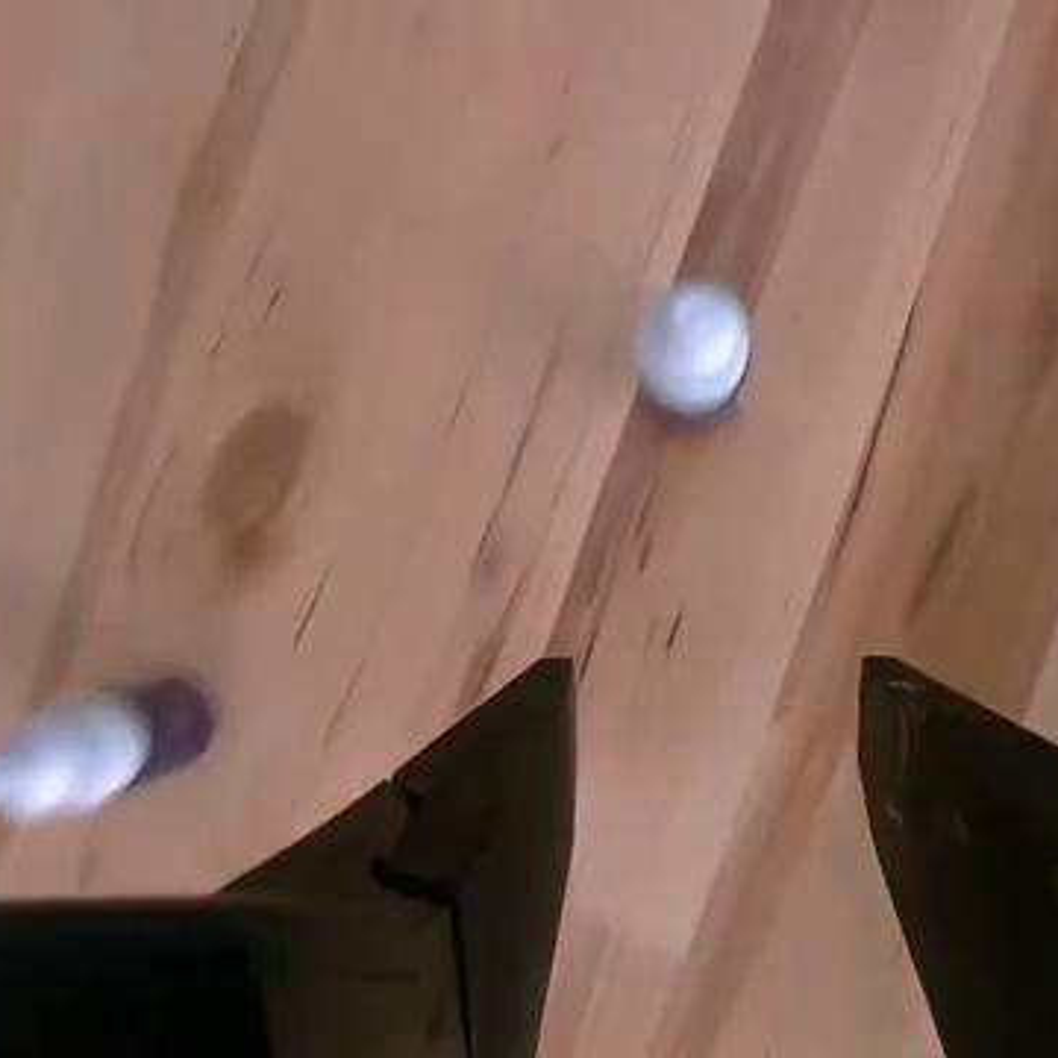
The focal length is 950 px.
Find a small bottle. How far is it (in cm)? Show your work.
Location: (113, 736)
Edges: (65, 703), (112, 797)
Size in the image = sqrt((112 - 65)^2 + (797 - 703)^2) = 105 px
True size: about 1.7 cm
Depth = focal length * true size / size in the image = 950 * 1.7 / 105 = 15.4 cm
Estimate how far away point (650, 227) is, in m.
0.184
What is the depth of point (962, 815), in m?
0.078
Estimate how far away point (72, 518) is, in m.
0.189
